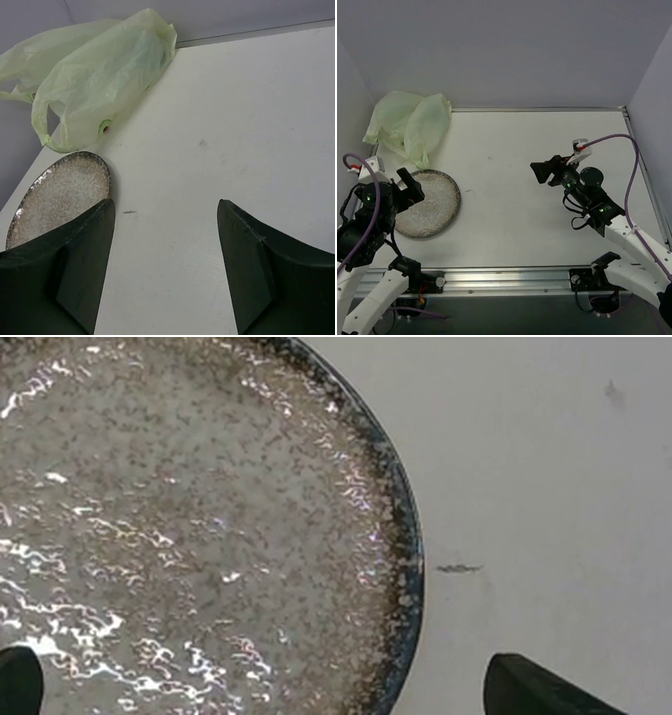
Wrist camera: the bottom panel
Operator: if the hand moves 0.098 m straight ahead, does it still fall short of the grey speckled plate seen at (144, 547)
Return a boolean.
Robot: true
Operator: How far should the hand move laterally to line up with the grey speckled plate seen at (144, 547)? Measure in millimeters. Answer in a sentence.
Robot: The left/right gap between the gripper fingers and the grey speckled plate seen at (144, 547) measures 68 mm left.
